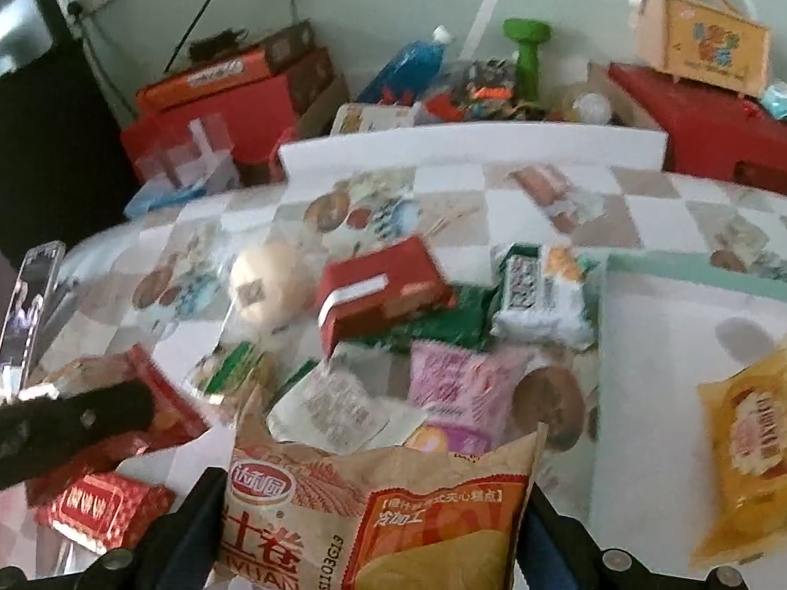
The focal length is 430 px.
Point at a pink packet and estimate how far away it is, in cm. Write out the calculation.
Position in the image: (456, 383)
Edges: (408, 394), (510, 404)
Size in the image = √((510 − 408)² + (404 − 394)²) = 102 px
Real size ≈ 4.8 cm
Distance from the camera = focal length × real size ÷ size in the image = 430 × 4.8 ÷ 102 = 20.2 cm
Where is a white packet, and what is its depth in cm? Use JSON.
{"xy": [338, 407], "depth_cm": 20.2}
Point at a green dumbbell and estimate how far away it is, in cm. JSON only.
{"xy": [525, 50], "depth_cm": 46.5}
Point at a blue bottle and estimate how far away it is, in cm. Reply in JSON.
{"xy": [411, 61], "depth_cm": 49.4}
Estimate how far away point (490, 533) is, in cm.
8.6
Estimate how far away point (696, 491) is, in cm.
15.4
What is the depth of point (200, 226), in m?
0.386
